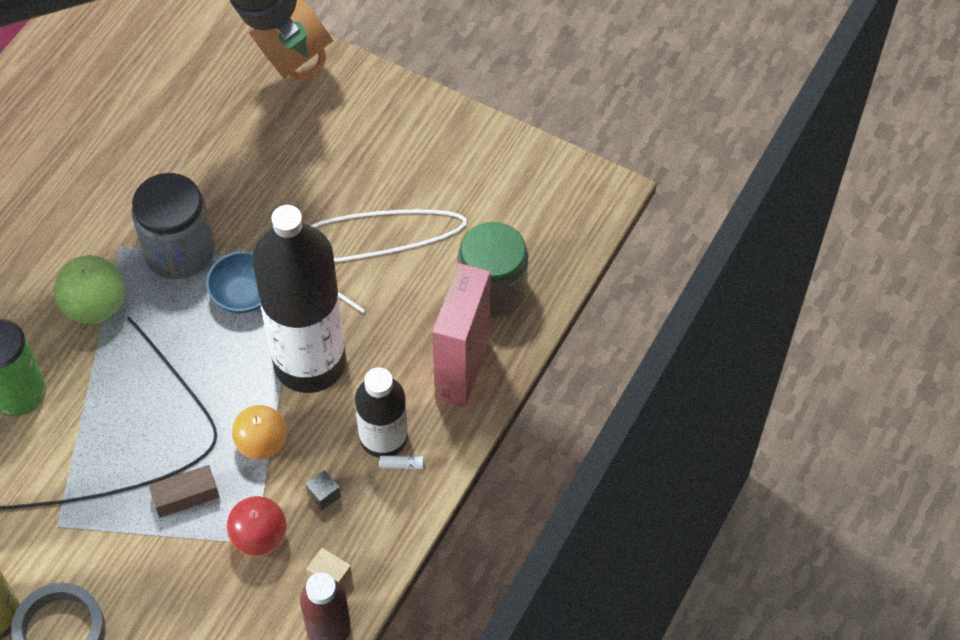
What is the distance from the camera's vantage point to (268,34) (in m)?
2.248

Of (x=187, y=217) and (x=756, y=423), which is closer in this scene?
(x=187, y=217)

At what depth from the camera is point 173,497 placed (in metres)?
2.034

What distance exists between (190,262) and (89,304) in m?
0.134

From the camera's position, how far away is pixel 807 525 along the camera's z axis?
9.094 ft

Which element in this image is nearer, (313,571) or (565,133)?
(313,571)

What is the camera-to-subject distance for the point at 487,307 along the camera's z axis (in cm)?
208.2

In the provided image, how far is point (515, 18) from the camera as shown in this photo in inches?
128.68

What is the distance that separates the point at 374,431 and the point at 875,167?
54.91 inches

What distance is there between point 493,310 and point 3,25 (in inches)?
25.85

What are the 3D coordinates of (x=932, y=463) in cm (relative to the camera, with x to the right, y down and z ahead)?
(70.9, 22.5, 282.6)

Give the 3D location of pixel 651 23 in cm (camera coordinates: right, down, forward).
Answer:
(31.0, -53.7, 326.4)

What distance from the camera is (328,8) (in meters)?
3.278

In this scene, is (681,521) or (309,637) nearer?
(309,637)

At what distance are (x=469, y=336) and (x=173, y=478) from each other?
1.230 ft

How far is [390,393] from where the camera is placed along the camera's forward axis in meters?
1.998

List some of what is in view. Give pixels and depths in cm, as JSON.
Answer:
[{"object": "jar", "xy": [172, 226], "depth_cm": 211.4}, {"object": "bowl", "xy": [234, 283], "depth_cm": 220.4}]

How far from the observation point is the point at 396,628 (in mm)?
2685
